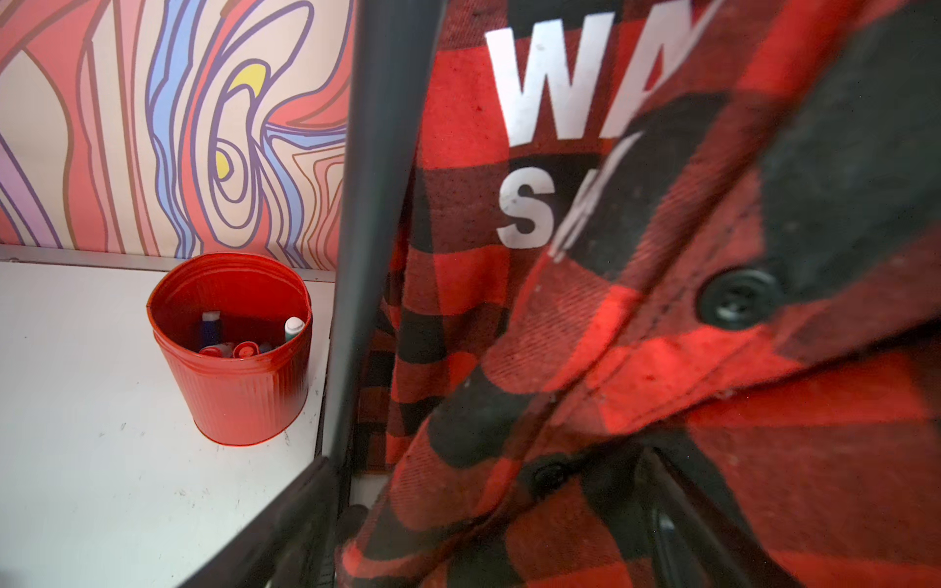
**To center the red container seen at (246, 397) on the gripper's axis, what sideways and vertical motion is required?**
left: 18.4 cm, then down: 10.7 cm

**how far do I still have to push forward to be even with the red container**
14.1 cm

